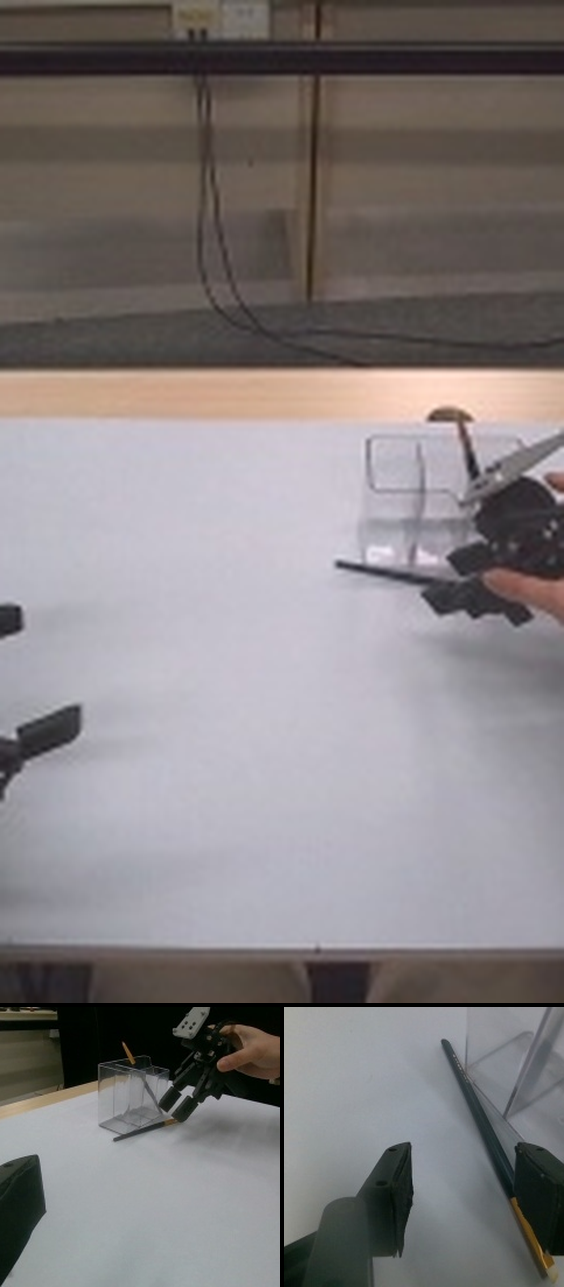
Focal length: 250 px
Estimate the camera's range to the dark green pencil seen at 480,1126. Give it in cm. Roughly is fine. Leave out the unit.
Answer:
14
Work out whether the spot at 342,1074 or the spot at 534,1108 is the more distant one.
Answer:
spot at 342,1074
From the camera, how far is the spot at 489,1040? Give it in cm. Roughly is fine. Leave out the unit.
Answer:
16
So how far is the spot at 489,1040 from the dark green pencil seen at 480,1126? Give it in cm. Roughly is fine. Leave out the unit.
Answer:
6
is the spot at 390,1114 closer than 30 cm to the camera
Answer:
yes
